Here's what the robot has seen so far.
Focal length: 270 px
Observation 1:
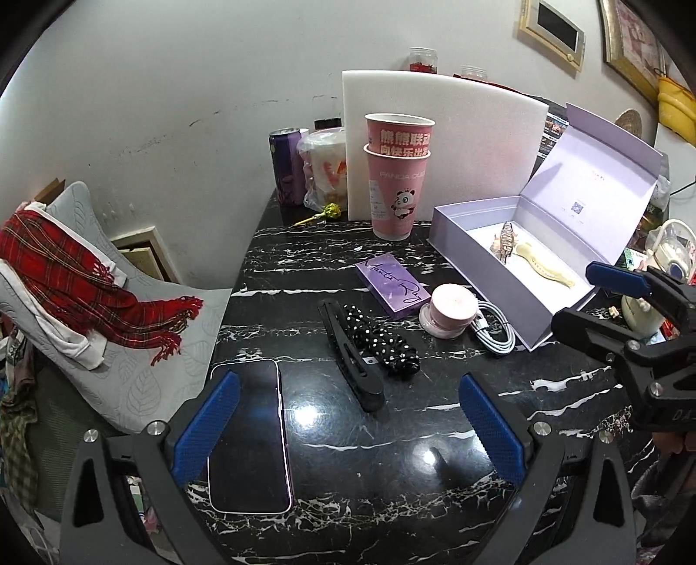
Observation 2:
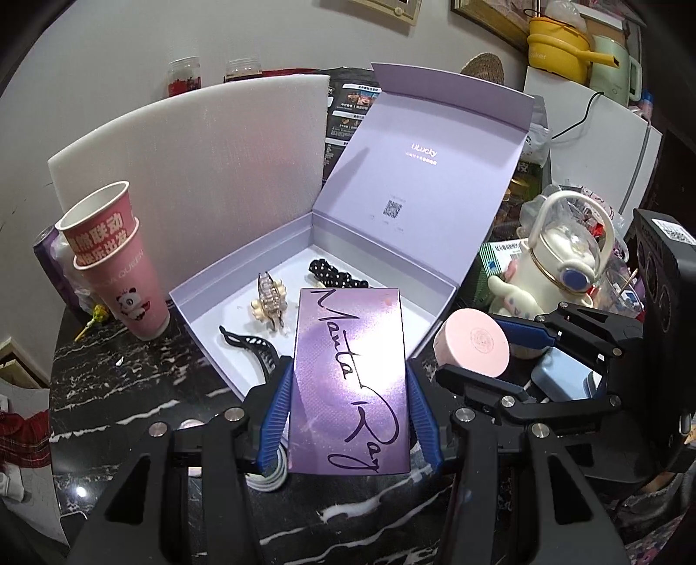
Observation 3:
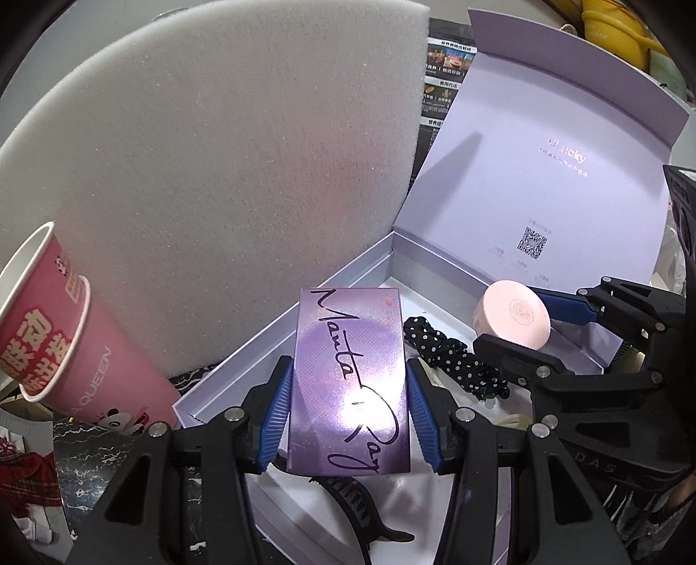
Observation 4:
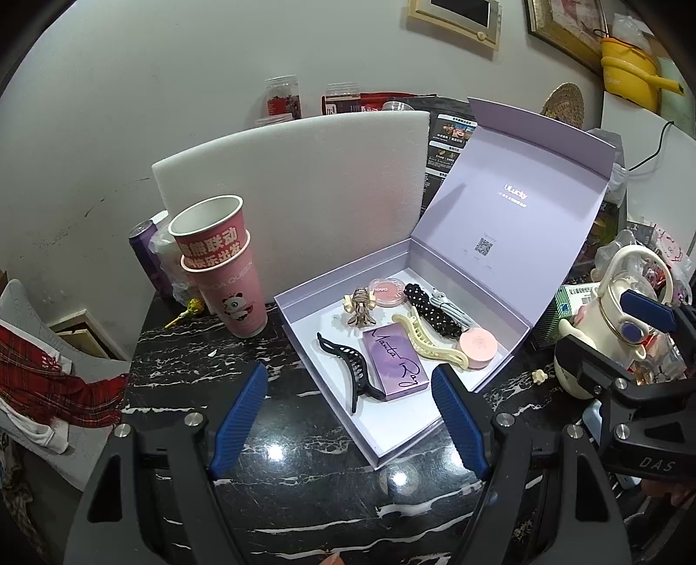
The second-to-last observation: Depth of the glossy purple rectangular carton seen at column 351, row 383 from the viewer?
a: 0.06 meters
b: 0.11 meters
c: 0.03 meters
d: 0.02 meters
b: 0.11 meters
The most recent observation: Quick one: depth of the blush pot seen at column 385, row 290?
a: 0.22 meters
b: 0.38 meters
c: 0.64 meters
b: 0.38 meters
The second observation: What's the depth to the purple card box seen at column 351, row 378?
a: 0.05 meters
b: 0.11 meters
b: 0.11 meters
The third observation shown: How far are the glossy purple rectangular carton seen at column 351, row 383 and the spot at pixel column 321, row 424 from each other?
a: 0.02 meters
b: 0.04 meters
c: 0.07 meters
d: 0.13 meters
a: 0.02 meters
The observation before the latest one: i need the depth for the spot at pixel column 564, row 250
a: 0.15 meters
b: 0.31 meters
a: 0.15 meters
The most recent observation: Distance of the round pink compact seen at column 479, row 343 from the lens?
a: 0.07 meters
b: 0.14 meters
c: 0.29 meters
c: 0.29 meters
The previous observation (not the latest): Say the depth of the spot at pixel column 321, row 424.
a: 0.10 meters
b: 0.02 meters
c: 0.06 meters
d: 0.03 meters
a: 0.10 meters
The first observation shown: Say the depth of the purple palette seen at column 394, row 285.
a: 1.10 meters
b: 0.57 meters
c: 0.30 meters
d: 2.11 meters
c: 0.30 meters
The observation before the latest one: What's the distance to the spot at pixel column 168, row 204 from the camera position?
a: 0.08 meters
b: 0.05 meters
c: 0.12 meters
c: 0.12 meters
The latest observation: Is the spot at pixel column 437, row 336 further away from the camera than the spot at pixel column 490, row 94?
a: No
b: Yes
a: No
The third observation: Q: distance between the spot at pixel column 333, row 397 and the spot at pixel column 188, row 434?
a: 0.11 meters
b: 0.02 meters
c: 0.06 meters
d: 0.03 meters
c: 0.06 meters
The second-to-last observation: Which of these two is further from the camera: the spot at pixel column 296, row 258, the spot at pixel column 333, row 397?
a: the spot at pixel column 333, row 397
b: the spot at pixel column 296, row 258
b: the spot at pixel column 296, row 258
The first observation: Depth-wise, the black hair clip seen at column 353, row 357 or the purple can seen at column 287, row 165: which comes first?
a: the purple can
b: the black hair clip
b: the black hair clip
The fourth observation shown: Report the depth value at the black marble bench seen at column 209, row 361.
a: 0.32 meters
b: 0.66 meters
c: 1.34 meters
a: 0.32 meters
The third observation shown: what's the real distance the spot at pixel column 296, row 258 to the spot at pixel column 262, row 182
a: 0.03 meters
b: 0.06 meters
b: 0.06 meters
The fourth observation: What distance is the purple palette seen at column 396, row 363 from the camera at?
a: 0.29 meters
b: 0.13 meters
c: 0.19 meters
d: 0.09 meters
a: 0.29 meters
